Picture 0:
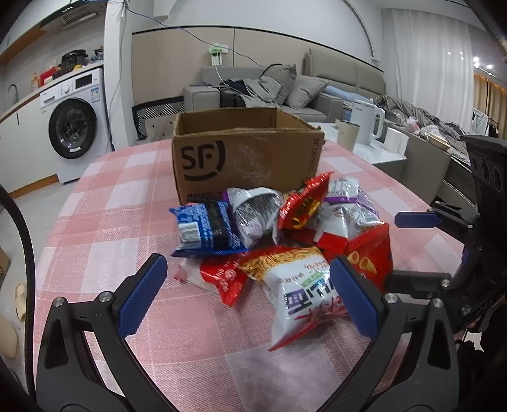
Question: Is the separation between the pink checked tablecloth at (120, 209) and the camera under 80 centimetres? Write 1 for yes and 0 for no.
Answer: 1

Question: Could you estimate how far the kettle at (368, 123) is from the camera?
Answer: About 97.9 centimetres

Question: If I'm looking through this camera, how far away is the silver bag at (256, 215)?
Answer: About 23.0 centimetres

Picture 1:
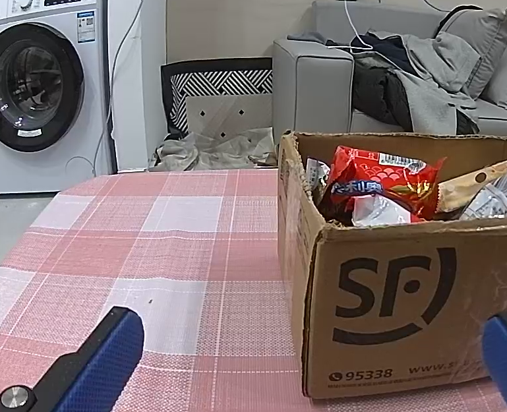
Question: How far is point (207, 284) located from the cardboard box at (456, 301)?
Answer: About 23.7 centimetres

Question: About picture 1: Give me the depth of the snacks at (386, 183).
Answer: About 24.5 centimetres

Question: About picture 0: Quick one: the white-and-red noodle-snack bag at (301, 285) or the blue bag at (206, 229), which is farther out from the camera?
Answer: The blue bag

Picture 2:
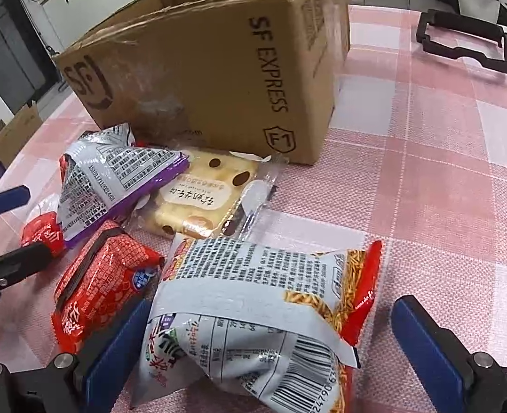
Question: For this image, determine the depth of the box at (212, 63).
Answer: About 13.7 centimetres

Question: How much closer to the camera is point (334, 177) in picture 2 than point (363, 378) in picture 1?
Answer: 4.1 centimetres

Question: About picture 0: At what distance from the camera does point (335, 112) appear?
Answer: About 184.8 centimetres

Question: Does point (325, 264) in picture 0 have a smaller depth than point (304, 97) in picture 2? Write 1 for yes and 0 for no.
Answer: 0

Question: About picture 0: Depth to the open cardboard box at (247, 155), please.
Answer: About 27.0 centimetres

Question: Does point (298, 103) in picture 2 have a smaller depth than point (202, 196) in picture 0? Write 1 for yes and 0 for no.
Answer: 1

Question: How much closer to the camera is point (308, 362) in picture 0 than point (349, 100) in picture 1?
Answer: 137.0 centimetres

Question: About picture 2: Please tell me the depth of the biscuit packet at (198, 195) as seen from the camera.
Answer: About 16.6 centimetres

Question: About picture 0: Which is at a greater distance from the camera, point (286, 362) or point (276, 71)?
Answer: Point (276, 71)

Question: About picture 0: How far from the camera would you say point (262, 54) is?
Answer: About 189.7 centimetres

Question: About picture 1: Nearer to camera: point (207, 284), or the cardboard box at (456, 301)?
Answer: The cardboard box at (456, 301)

